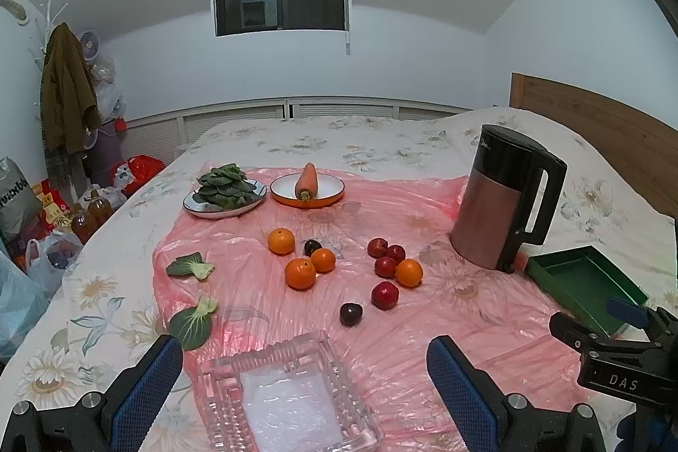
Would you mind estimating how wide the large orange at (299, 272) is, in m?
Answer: Best guess: 0.043m.
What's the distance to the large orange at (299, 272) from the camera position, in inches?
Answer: Looks like 15.6in.
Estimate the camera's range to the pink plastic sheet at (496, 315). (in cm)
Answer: It's roughly 33.1cm from the lens.
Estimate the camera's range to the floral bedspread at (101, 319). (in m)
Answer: 0.344m from the camera.
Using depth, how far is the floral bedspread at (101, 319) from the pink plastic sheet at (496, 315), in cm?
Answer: Somewhere around 56.1cm.
